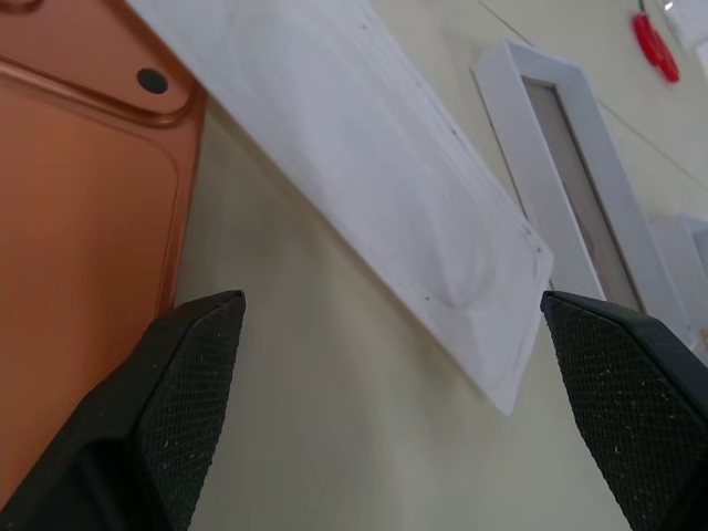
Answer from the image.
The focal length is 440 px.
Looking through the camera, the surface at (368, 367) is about 13.1 cm away.
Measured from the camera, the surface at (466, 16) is 25.3 cm away.
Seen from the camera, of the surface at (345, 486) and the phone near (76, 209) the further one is the surface at (345, 486).
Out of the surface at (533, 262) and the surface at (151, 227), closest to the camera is the surface at (151, 227).
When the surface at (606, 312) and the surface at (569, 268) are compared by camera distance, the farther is the surface at (569, 268).
